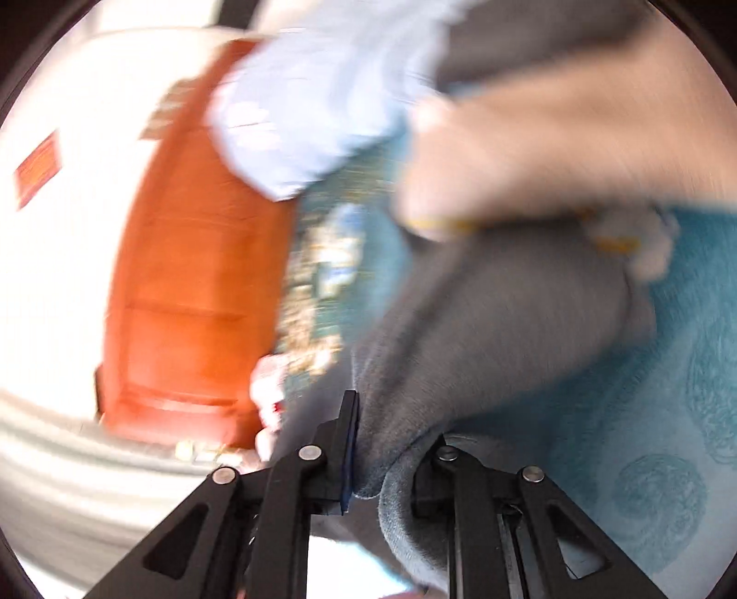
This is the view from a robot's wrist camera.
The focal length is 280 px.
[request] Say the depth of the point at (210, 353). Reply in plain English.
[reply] Its depth is about 659 mm.
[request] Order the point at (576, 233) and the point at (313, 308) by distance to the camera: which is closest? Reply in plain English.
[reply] The point at (576, 233).
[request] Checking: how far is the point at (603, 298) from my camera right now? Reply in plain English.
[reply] 107 mm, roughly.
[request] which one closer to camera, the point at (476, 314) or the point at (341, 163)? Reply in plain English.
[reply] Going with the point at (476, 314).
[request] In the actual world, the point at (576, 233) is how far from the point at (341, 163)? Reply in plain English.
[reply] Roughly 491 mm in a straight line.
